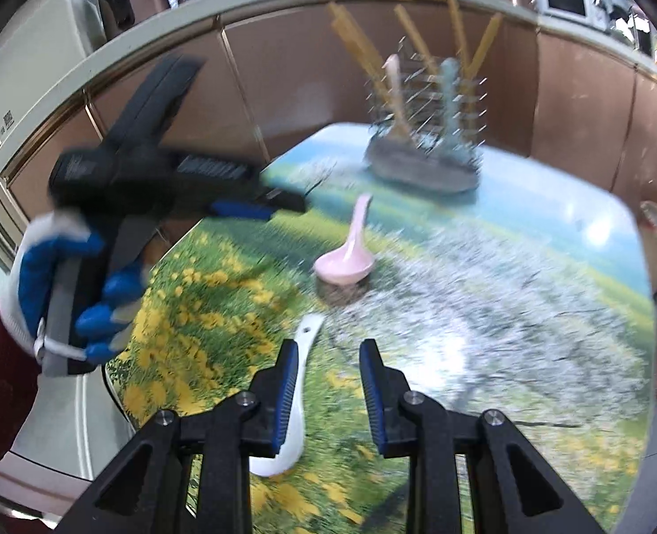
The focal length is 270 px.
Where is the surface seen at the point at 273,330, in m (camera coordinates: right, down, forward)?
(-0.048, 0.054, 0.229)

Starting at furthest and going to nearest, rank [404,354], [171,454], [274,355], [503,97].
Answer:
[503,97]
[274,355]
[404,354]
[171,454]

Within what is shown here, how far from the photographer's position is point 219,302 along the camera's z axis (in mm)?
262

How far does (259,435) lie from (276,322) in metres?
0.17

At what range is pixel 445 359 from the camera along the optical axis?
0.18 metres

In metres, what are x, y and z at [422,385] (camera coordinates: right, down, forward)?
(0.066, 0.083, 0.171)

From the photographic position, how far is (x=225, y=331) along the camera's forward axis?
237 millimetres

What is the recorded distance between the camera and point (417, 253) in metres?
0.25

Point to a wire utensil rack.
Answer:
(421, 152)

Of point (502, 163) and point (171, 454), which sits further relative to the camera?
point (502, 163)

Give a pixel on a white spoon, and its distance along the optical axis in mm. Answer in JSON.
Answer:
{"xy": [308, 335], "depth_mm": 216}

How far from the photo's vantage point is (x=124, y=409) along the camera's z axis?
7.63 inches

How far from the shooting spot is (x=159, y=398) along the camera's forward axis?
0.20 meters

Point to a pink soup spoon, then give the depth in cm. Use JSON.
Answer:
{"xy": [345, 257], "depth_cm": 24.7}

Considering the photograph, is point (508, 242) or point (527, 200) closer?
point (508, 242)

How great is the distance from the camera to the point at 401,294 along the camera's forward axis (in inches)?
8.89

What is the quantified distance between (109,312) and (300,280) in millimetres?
172

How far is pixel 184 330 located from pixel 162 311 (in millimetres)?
53

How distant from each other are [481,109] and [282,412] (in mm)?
955

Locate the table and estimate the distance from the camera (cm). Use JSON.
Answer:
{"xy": [510, 330], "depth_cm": 17.8}

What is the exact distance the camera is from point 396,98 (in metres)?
0.27
